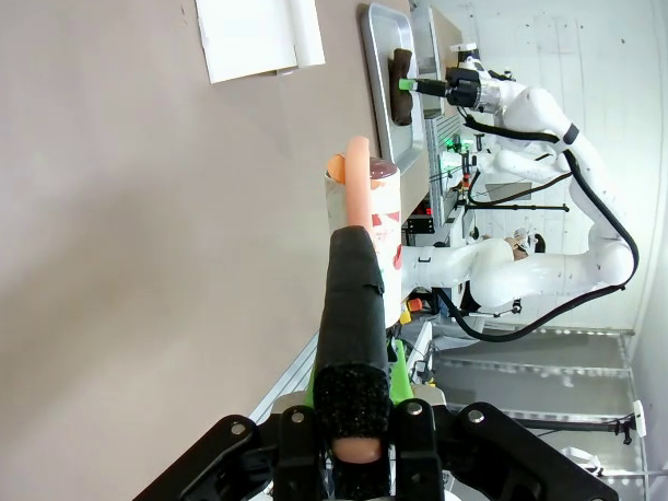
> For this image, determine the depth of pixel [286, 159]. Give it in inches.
18.7 in.
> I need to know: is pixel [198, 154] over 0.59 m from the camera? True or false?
False.
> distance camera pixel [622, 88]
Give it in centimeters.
305.7 cm.
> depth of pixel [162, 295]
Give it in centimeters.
31.1 cm.
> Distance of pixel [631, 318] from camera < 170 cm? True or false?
False.
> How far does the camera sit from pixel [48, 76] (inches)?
7.9 in.
